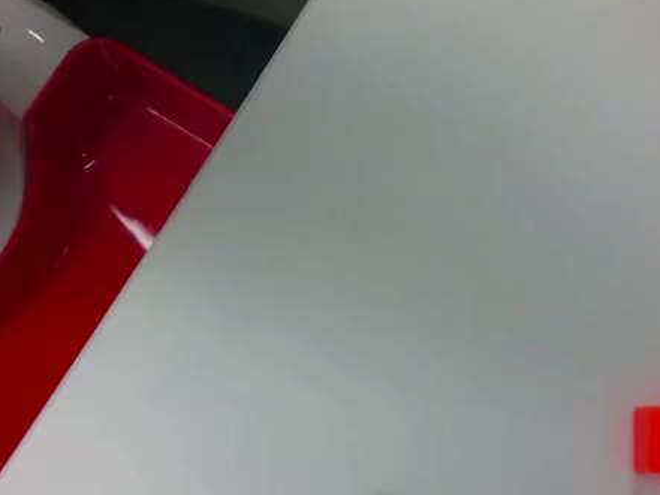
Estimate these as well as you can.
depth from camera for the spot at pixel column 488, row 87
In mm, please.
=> 240
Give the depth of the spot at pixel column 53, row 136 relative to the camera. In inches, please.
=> 28.1
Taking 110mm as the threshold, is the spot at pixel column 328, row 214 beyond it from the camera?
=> yes
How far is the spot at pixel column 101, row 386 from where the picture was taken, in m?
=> 0.222
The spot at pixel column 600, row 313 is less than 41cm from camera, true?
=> yes
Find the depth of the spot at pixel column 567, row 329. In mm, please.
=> 225
